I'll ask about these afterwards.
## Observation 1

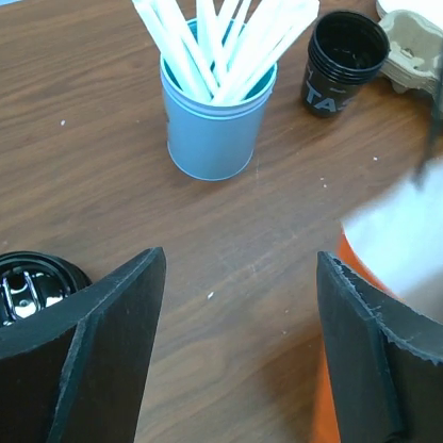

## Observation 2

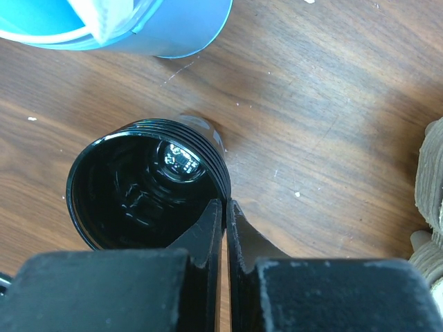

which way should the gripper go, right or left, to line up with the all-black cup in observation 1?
right
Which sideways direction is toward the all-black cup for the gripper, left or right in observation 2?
left
